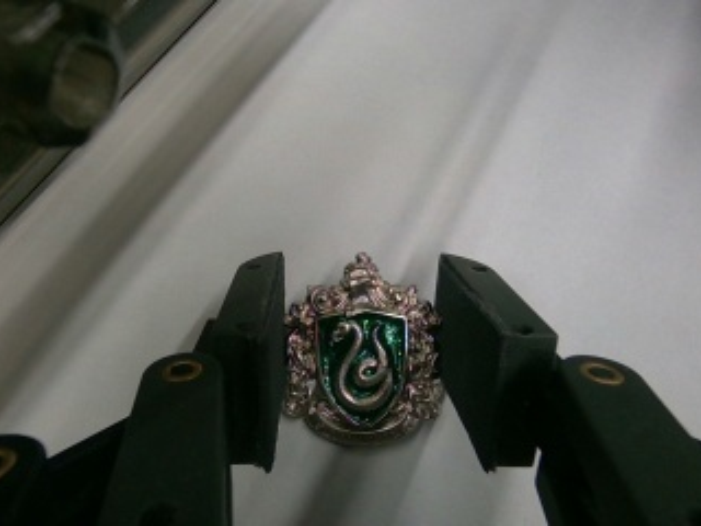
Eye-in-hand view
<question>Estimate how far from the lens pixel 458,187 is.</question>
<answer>Around 13.6 centimeters.</answer>
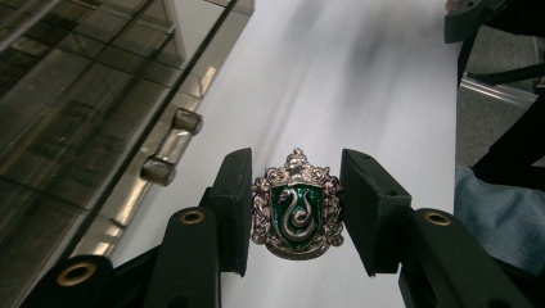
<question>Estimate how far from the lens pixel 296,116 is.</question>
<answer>Around 23.5 centimeters.</answer>
